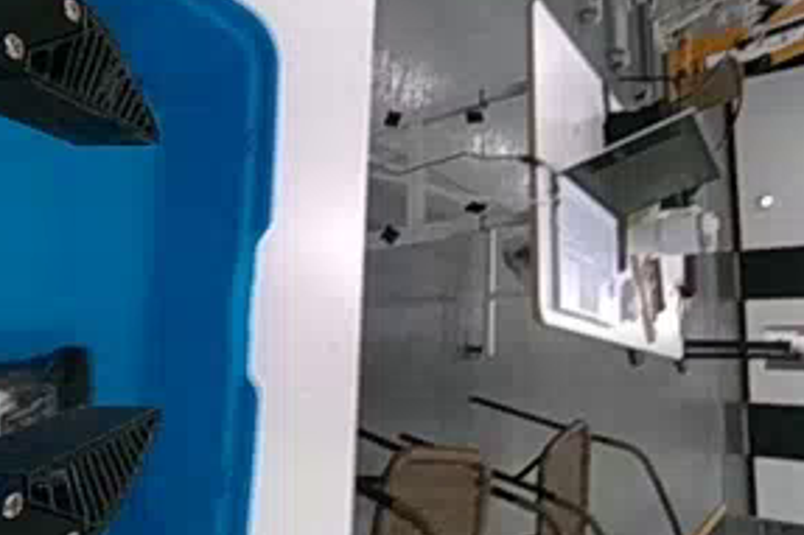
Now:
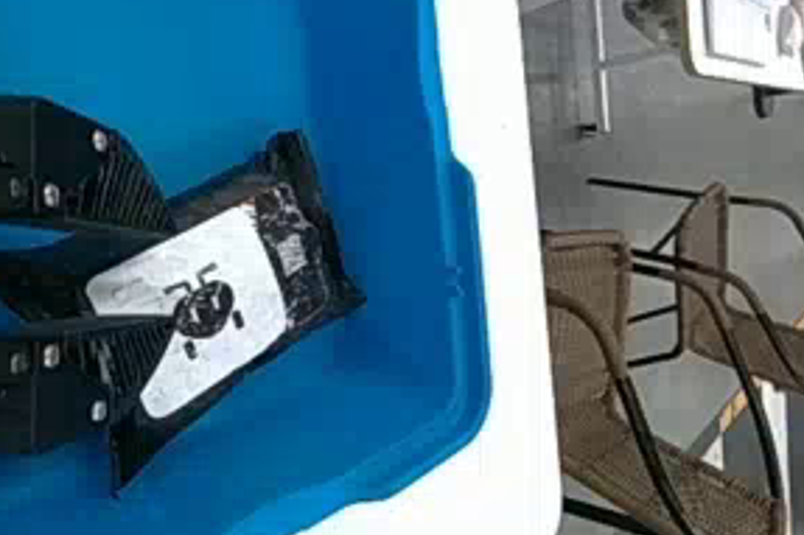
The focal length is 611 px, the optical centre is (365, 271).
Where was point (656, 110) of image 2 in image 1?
[539, 344]
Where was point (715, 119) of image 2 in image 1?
[591, 360]
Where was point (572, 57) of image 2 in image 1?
[468, 285]
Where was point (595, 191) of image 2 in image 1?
[474, 410]
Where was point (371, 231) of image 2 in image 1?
[168, 426]
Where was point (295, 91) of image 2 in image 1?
[133, 296]
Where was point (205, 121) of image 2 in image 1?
[39, 311]
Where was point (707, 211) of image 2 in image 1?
[570, 445]
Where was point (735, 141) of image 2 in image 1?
[609, 383]
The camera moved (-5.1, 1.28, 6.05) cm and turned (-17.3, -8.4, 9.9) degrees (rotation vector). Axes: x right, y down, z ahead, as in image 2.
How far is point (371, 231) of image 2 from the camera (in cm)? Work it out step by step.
In image 1: (168, 426)
Lens distortion: small
With the camera's turn undone = (168, 426) rotated by (17.3, 8.4, -9.9) degrees = (280, 259)
Disparity in x = 280 - 371 = -91 px
Pixels from centre = 280 - 365 = -85 px
Depth = (focal length * move right - pixels from centre * move ahead) / disparity = (611 * (-5.1) - (-85) * 6.05) / (-91) = (-3116.1 - (-514.25)) / (-91) = -2601.85 / (-91) = 28.6 cm
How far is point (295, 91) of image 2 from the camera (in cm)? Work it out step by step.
In image 1: (133, 296)
Lens distortion: small
With the camera's turn undone = (133, 296) rotated by (17.3, 8.4, -9.9) degrees = (218, 143)
Disparity in x = 218 - 295 = -77 px
Pixels from centre = 218 - 365 = -147 px
Depth = (focal length * move right - pixels from centre * move ahead) / disparity = (611 * (-5.1) - (-147) * 6.05) / (-77) = (-3116.1 - (-889.35)) / (-77) = -2226.75 / (-77) = 28.9 cm
